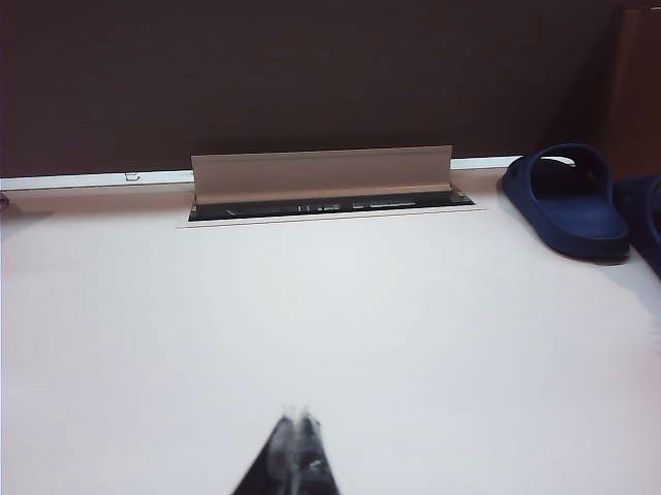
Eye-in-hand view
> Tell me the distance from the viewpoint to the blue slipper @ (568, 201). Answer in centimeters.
About 54.9 centimeters
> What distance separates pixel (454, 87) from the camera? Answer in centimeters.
About 65.9 centimeters
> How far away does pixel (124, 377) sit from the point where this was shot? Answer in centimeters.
About 33.7 centimeters
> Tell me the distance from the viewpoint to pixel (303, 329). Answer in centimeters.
About 38.6 centimeters
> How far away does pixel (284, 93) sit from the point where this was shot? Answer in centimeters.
About 63.7 centimeters
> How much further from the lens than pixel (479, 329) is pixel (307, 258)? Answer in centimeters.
About 10.3 centimeters
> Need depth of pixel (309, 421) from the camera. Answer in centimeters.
About 30.3 centimeters
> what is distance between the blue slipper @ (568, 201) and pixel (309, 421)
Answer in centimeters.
About 41.2 centimeters
